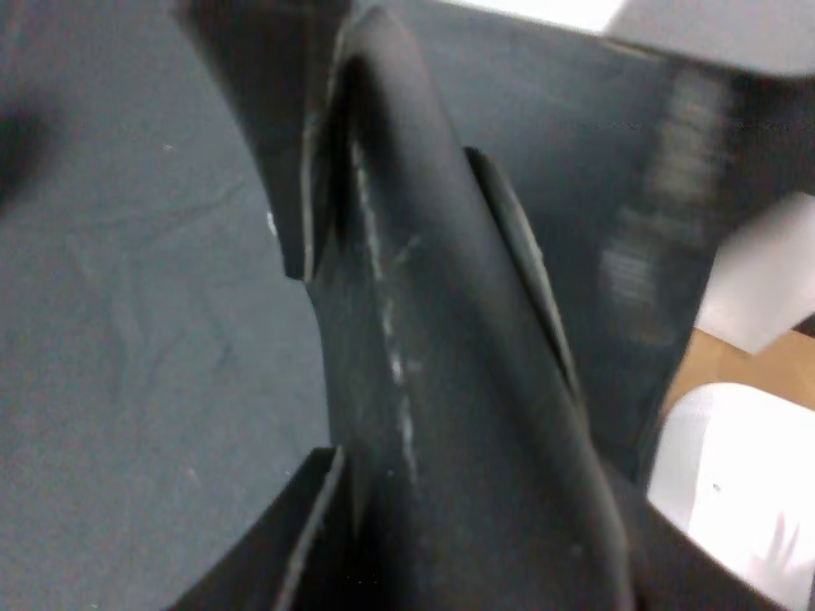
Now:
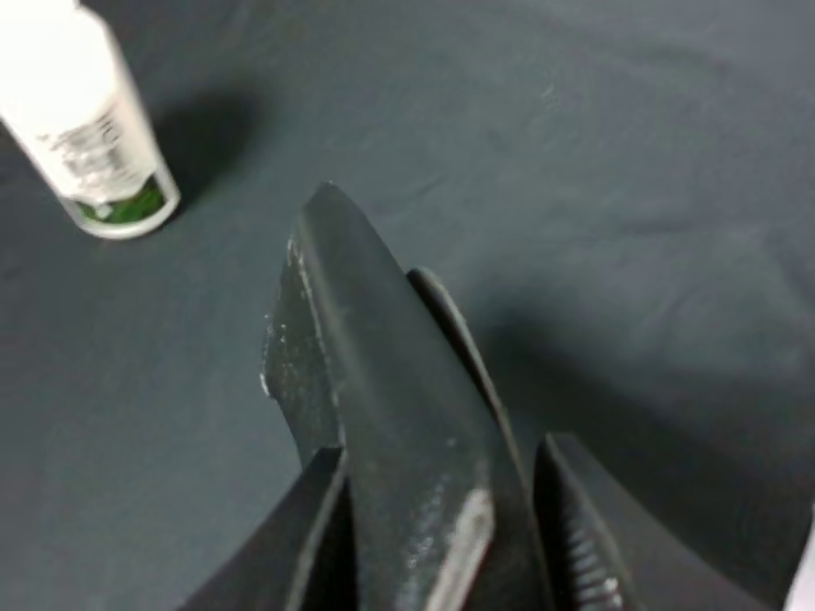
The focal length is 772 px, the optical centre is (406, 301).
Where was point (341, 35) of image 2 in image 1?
[144, 39]
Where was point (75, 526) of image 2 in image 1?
out of view
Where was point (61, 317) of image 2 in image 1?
out of view
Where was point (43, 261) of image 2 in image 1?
out of view
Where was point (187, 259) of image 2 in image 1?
out of view
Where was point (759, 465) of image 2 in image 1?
[593, 418]
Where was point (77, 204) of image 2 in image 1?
out of view
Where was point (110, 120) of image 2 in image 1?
out of view
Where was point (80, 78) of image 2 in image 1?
out of view
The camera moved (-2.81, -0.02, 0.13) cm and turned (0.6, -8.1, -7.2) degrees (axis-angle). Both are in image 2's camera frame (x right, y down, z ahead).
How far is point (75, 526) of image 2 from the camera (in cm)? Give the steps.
In image 1: out of view, so can't triangulate
Depth ≈ 34.9 cm
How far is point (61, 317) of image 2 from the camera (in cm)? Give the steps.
In image 1: out of view, so can't triangulate
Depth ≈ 39.0 cm
